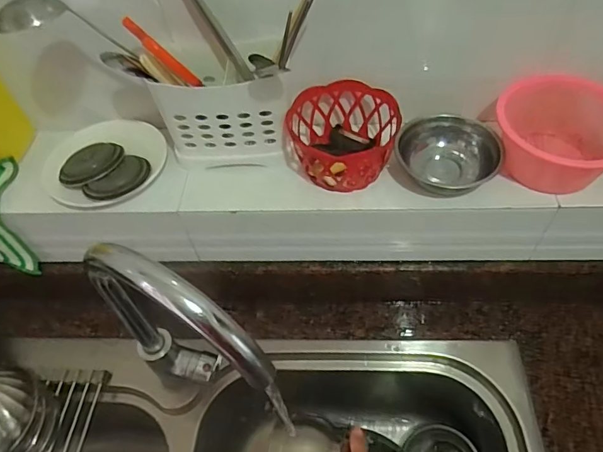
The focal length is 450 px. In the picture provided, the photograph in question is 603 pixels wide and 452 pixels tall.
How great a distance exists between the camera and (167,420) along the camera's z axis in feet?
2.03

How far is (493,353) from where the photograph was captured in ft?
2.01

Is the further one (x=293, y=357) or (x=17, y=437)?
(x=293, y=357)

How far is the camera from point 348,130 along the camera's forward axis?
0.59 metres

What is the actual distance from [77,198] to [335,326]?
0.38 metres

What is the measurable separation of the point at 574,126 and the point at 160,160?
52.4cm

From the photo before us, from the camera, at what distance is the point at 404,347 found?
63.7cm

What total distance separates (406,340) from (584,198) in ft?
0.96

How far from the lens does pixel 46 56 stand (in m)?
0.56

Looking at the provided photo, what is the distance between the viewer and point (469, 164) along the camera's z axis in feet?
1.81

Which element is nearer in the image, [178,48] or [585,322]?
[178,48]

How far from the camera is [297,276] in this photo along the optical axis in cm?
62.8

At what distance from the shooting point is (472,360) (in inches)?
24.34

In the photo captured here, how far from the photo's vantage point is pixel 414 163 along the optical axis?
0.57 m

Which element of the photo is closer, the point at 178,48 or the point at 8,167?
the point at 178,48

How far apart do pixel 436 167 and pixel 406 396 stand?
15.87 inches

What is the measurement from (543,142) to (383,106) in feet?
0.69

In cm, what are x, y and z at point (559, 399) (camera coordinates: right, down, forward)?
(32.8, 22.0, 56.7)

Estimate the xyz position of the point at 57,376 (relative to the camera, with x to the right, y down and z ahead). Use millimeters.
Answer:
(-336, 207, 634)

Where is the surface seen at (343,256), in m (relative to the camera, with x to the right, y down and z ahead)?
(0.058, 0.042, 0.620)

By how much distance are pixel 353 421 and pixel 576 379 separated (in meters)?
0.35
